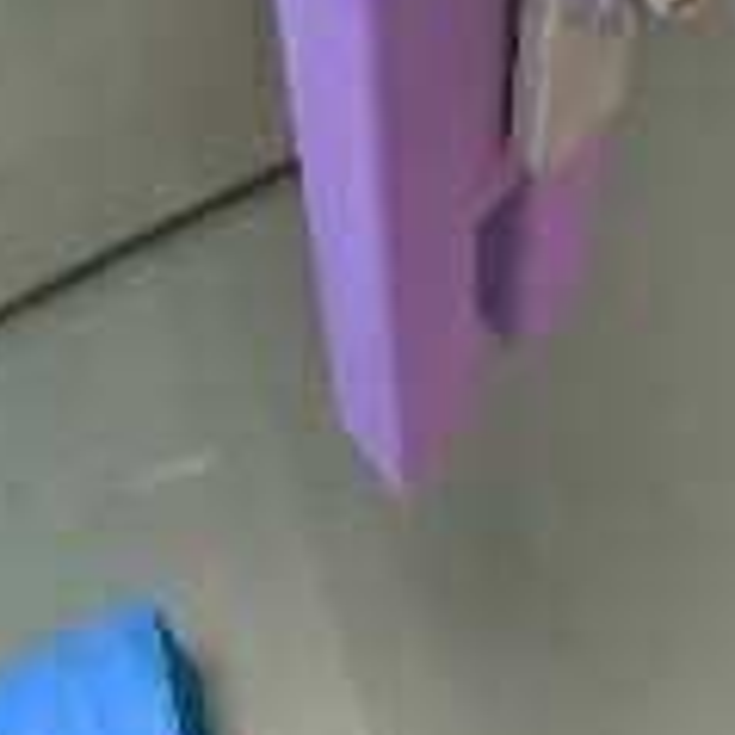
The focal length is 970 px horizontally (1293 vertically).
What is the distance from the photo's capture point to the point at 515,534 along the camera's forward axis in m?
0.312

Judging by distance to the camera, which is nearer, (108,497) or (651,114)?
(108,497)

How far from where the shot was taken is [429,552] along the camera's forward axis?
312mm

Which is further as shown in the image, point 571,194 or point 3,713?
point 3,713

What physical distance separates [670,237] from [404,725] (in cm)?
16.0

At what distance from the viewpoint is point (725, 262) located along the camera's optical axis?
0.341 metres

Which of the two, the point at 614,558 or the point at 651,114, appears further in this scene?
the point at 651,114

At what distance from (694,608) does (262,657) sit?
0.133 meters

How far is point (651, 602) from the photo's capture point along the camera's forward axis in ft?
0.986

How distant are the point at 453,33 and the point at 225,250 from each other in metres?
0.239

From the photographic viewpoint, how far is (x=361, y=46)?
0.118m

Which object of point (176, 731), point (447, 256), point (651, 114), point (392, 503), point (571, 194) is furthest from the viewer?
point (651, 114)

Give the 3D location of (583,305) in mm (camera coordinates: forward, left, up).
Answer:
(339, -77, 17)

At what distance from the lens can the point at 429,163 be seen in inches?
5.50

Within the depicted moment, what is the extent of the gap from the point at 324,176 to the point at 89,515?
7.97 inches

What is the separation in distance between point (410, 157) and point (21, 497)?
233mm

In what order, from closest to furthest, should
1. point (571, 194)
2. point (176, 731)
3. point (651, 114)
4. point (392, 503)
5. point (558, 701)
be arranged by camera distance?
point (571, 194) < point (176, 731) < point (558, 701) < point (392, 503) < point (651, 114)

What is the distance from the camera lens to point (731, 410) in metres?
0.321

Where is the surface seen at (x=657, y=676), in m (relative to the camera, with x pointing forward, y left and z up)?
(0.293, -0.087, -0.069)

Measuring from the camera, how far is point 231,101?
0.349 meters

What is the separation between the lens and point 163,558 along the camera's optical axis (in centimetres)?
31.7

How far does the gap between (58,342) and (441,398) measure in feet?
0.651

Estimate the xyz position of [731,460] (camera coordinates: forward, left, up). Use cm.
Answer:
(31.5, -12.0, -2.3)
